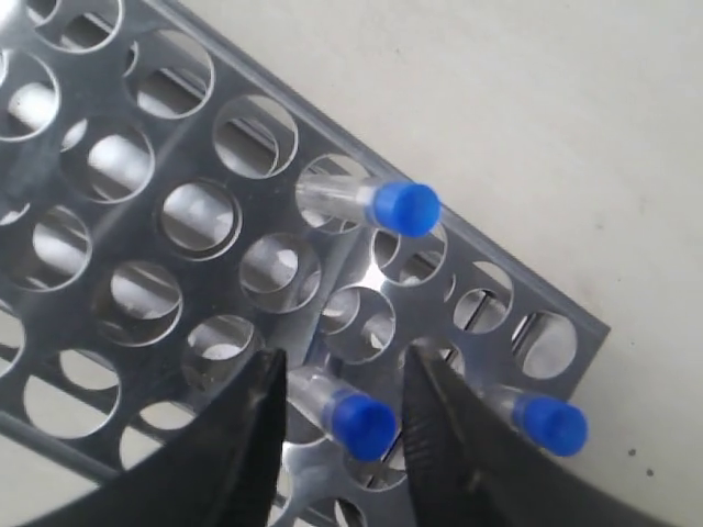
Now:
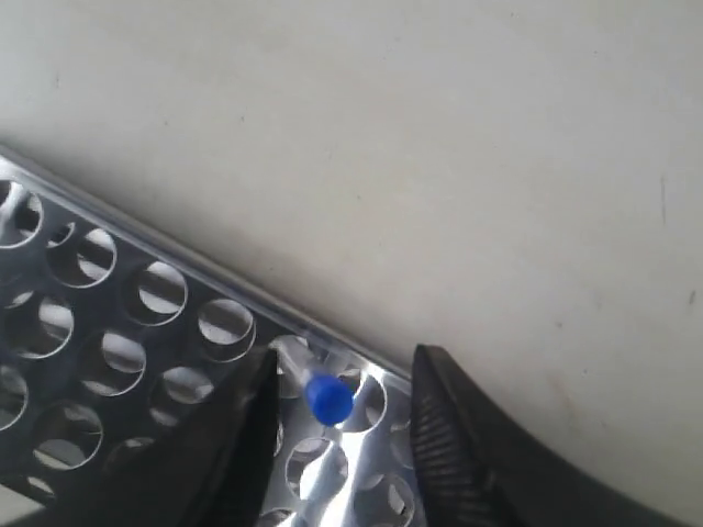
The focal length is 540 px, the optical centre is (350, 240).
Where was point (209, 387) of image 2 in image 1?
[233, 206]
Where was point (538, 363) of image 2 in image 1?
[572, 266]
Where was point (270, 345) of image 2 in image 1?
[311, 164]
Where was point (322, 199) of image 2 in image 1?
[355, 47]
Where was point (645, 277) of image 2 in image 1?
[691, 184]
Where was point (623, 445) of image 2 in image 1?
[647, 362]
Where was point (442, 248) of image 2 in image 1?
[483, 125]
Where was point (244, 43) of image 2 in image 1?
out of view
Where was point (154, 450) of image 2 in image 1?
on the gripper
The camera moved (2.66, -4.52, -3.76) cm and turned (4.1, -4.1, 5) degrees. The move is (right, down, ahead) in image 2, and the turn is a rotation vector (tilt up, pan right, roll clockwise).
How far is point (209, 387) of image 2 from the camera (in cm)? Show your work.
In image 1: (233, 206)
Lens distortion: small
With the camera's turn undone = (233, 206) rotated by (-4.1, 4.1, -5) degrees = (272, 253)
Parallax in y = 253 − 387 = -134 px
Pixels from centre = 253 − 240 = 13 px
Depth = (focal length × move down − pixels from centre × move ahead) ÷ parallax = (540 × (-4.52) − 13 × (-3.76)) ÷ (-134) = (-2440.8 − (-48.88)) ÷ (-134) = -2391.92 ÷ (-134) = 17.9 cm
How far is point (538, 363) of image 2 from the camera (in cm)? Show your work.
In image 1: (572, 266)
Lens distortion: small
With the camera's turn undone = (572, 266) rotated by (-4.1, 4.1, -5) degrees = (623, 284)
Parallax in x = 623 − 538 = 85 px
Pixels from centre = 623 − 350 = 273 px
Depth = (focal length × move right − pixels from centre × move ahead) ÷ parallax = (540 × 2.66 − 273 × (-3.76)) ÷ 85 = (1436.4 − (-1026.48)) ÷ 85 = 2462.88 ÷ 85 = 29.0 cm
